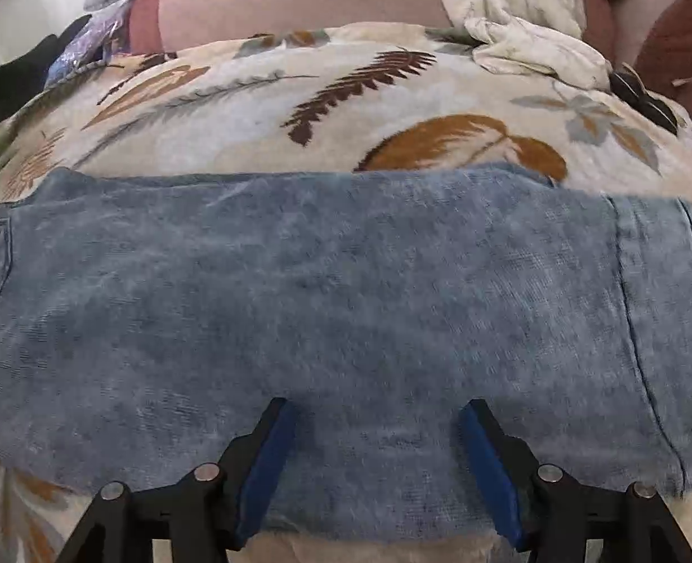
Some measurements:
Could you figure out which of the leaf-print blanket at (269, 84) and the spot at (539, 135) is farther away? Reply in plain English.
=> Of the leaf-print blanket at (269, 84) and the spot at (539, 135), the more distant from the viewpoint is the leaf-print blanket at (269, 84).
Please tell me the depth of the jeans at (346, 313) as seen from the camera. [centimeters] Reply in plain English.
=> The jeans at (346, 313) sits 11.9 centimeters from the camera.
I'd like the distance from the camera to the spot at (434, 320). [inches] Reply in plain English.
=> The spot at (434, 320) is at a depth of 4.5 inches.
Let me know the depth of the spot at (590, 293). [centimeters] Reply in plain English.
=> From where the picture was taken, the spot at (590, 293) is about 10.8 centimeters away.
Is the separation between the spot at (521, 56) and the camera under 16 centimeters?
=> No.
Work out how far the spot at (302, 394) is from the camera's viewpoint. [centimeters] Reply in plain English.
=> From where the picture was taken, the spot at (302, 394) is about 10.7 centimeters away.
